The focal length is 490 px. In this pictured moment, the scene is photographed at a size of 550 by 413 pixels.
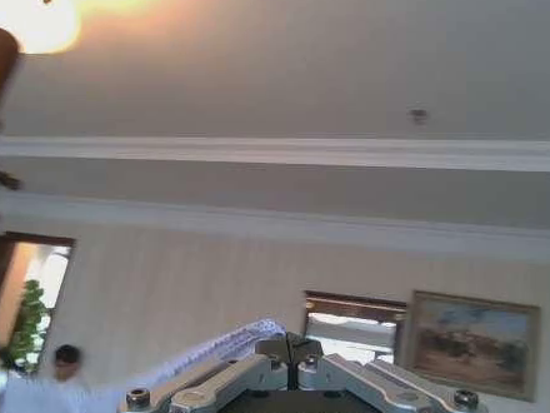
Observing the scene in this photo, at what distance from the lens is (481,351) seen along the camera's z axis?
3.24 m

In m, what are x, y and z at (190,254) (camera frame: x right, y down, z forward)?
(-0.732, 0.422, 4.218)

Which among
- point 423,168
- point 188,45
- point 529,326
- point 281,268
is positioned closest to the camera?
point 188,45

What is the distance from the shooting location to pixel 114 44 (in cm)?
239.2

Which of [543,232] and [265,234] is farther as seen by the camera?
[265,234]

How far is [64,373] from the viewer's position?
12.967ft

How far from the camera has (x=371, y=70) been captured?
2.26 m

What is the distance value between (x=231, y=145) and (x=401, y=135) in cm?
107.9

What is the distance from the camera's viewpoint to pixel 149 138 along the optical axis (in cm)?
341.0

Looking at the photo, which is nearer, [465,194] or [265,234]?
[465,194]

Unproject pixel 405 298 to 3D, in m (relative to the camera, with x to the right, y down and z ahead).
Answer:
(0.944, 0.667, 3.524)

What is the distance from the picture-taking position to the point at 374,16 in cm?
193.6

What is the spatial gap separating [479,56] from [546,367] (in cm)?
214.8

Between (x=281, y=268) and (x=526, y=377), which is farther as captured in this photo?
(x=281, y=268)

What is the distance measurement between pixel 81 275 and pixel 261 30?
3.29 metres

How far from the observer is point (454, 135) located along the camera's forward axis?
2.68 m

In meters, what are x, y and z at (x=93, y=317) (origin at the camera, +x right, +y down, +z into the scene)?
(-1.643, 1.003, 4.315)

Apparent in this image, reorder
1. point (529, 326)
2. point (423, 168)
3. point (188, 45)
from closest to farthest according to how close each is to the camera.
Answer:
point (188, 45)
point (423, 168)
point (529, 326)

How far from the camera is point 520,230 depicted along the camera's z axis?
3.44 m

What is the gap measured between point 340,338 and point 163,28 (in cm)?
240.1

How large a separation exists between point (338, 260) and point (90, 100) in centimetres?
209.6

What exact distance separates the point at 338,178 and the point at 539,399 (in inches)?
74.55

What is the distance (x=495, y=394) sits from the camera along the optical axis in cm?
312.2
